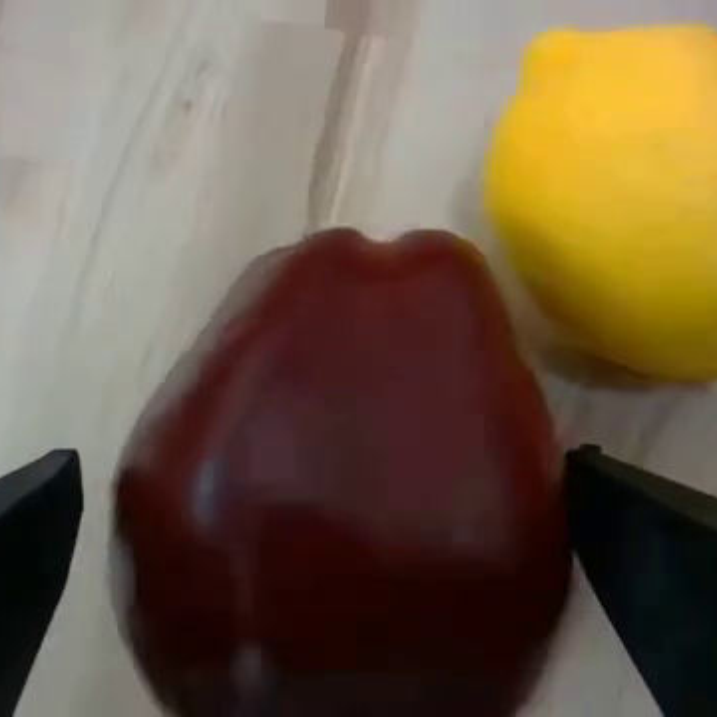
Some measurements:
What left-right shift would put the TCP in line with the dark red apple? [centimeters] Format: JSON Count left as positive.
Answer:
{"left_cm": -0.1}
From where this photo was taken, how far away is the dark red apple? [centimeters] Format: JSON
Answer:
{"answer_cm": 9.2}
